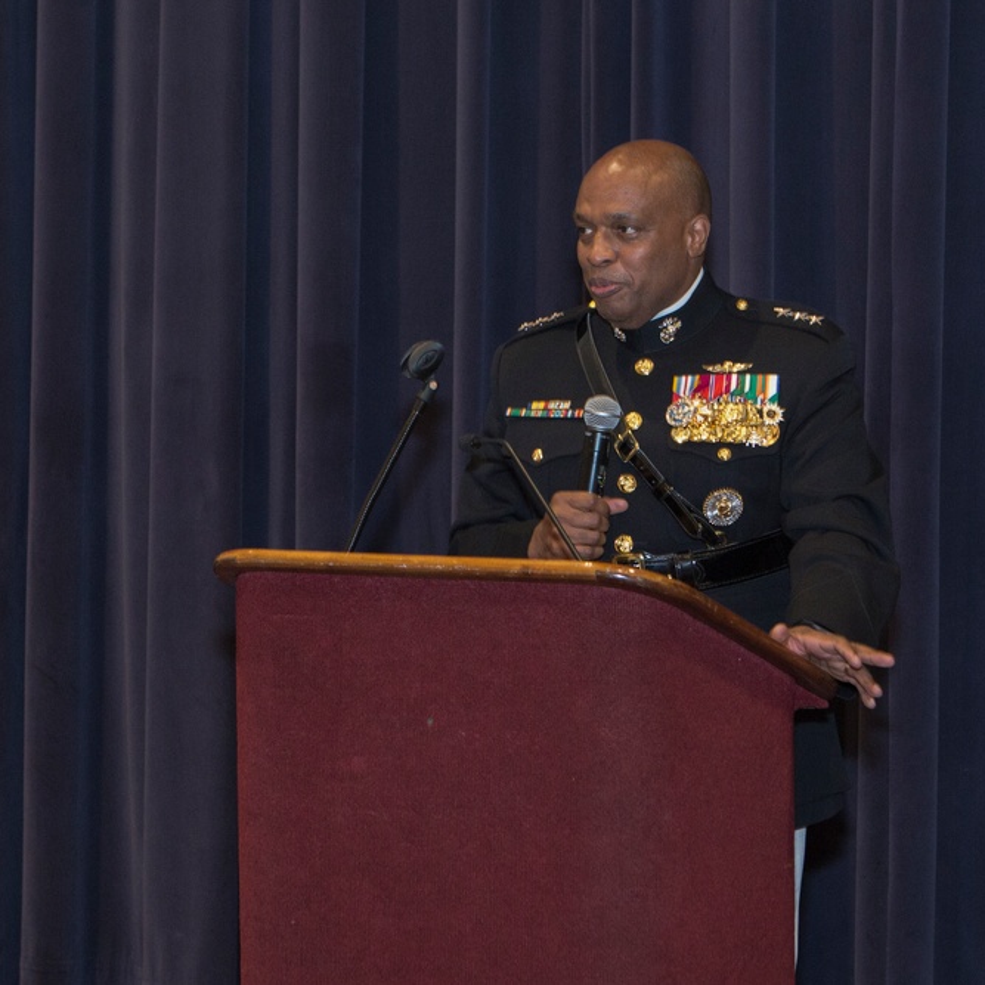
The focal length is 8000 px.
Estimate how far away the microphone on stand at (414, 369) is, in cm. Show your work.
Edge pixels: (416, 343), (354, 550)
Physical size ≈ 26.8 cm
Apparent size = √((416 - 354)² + (550 - 343)²) = 216 px
Depth = focal length × physical size / apparent size = 8000 × 26.8 / 216 = 992.6 cm
